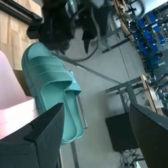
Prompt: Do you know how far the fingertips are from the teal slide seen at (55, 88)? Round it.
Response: Approximately 33 cm.

